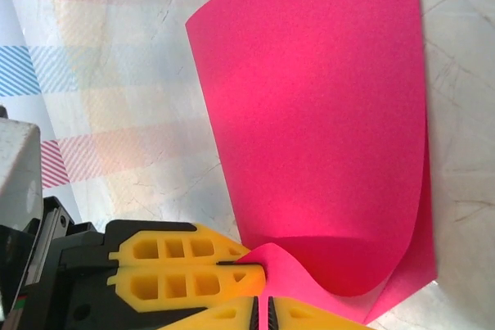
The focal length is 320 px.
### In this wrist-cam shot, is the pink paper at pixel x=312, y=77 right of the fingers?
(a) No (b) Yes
(b)

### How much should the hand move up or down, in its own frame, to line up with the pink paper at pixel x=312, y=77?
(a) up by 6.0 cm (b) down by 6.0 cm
(a)

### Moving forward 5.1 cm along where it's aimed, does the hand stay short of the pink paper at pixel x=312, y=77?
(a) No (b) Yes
(a)

